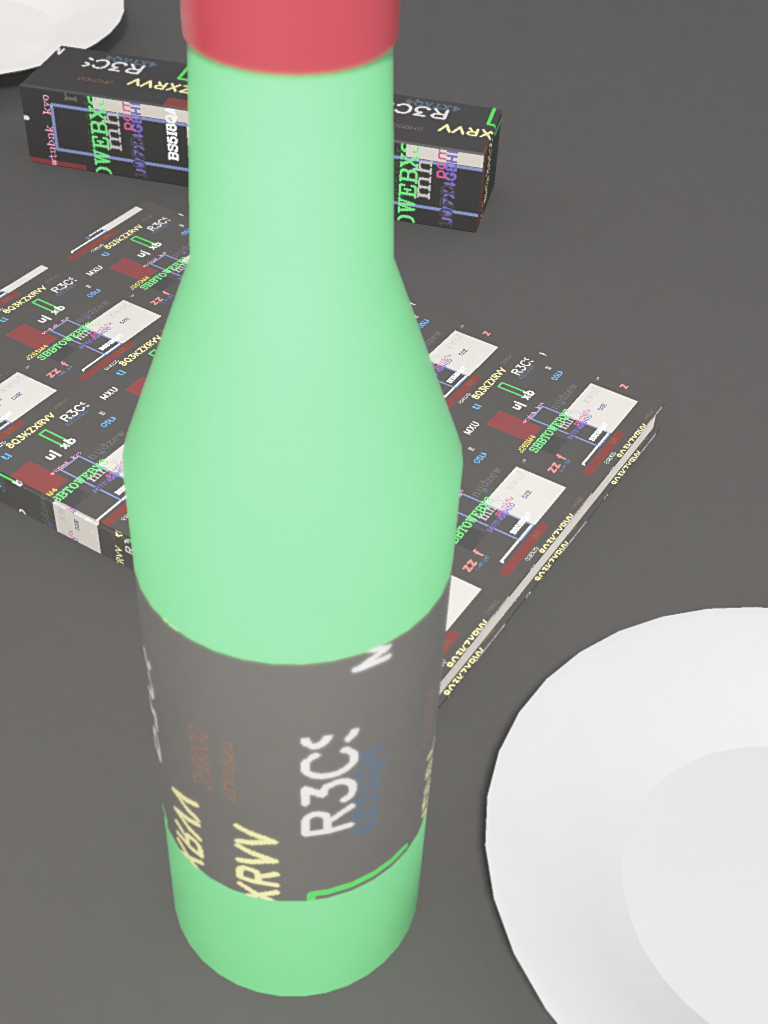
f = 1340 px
- please estimate depth for the bottle seen at (292, 508)
(in centimeters)
= 21.1
- Need to know the nearer one: the spot at (132, 589) or the spot at (307, 354).
= spot at (307, 354)
- How far into the scene is the spot at (492, 97), counting from the camera? (in centimeters)
= 65.9
- What's the distance from my viewpoint to the spot at (157, 510)? (in centimeters)
= 22.1
